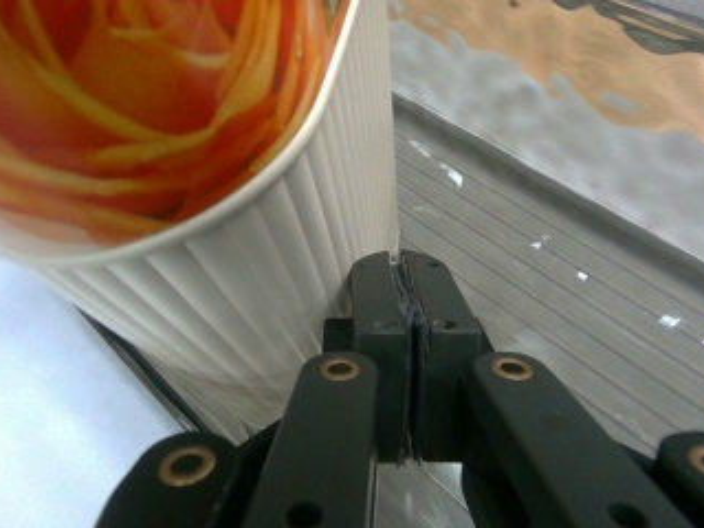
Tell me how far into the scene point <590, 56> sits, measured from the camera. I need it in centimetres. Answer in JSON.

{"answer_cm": 15}

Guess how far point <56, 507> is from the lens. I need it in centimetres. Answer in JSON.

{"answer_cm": 15}

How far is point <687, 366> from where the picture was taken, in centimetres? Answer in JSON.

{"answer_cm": 15}

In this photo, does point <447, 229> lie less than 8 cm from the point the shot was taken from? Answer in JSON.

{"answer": false}

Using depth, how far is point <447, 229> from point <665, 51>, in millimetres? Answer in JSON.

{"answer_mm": 88}

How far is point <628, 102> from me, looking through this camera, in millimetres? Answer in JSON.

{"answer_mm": 148}

